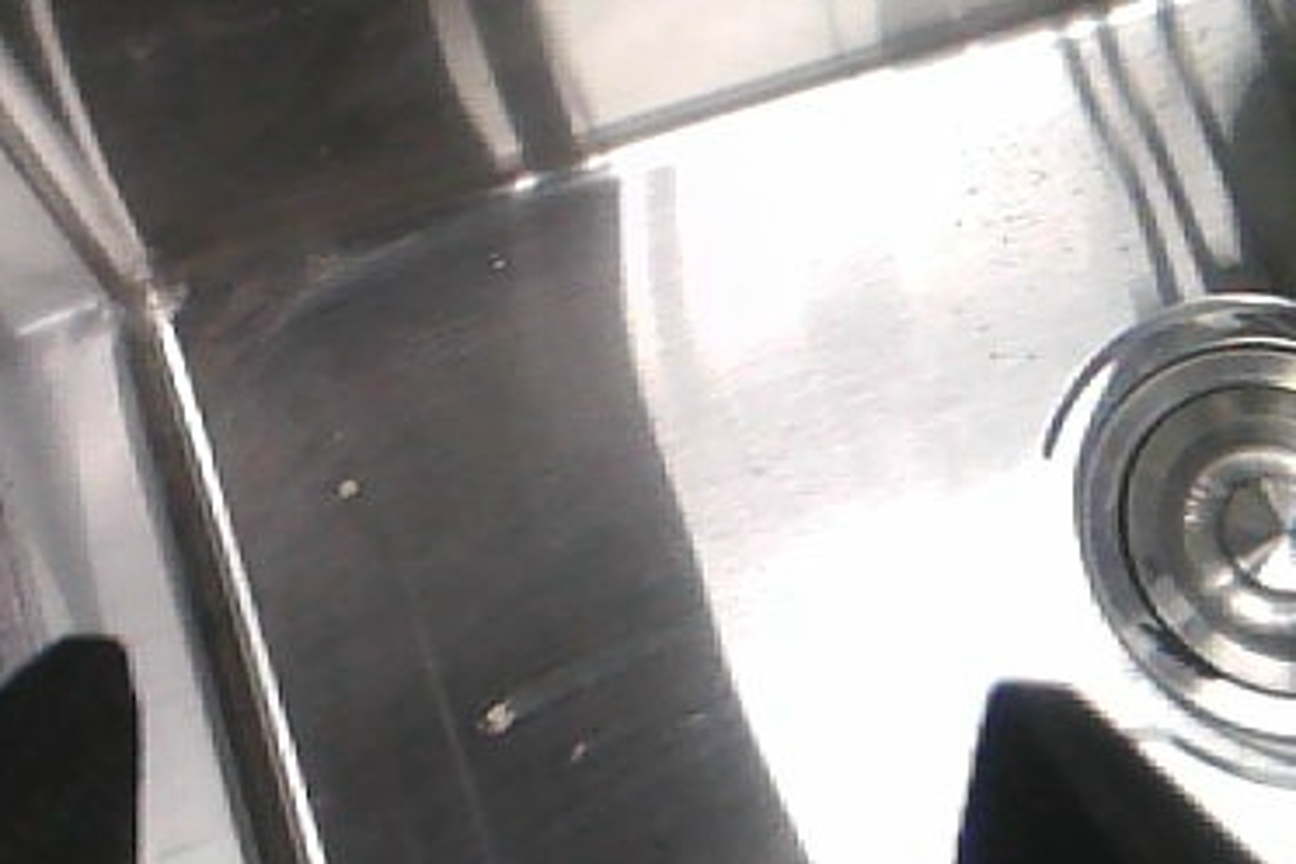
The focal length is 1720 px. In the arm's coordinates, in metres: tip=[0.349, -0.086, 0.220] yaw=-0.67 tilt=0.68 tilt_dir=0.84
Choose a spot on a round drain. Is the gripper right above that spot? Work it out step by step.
Round drain: pixel (1283, 541)
Going straight down, the gripper lands at: (367, 791)
Error right in the picture ≈ 0.242 m
Error up in the picture ≈ 0.067 m
Picture right, in the arm's axes = (cos(yaw), sin(yaw)) = (cos(-0.67), sin(-0.67)) = (0.784, -0.621)
Picture up, in the arm's axes = (-sin(yaw), cos(yaw)) = (0.621, 0.784)
Move = error right × picture right + error up × picture up = 0.242 × (0.784, -0.621) + 0.067 × (0.621, 0.784) = (0.231, -0.098) m
New position = tip + move = (0.349, -0.086) + (0.231, -0.098) = (0.580, -0.184) m
Length of the move = √(0.231² + (-0.098)²) = 0.251 m
Lined up (within 0.02 m)? 0.251 ≥ 0.02, so no
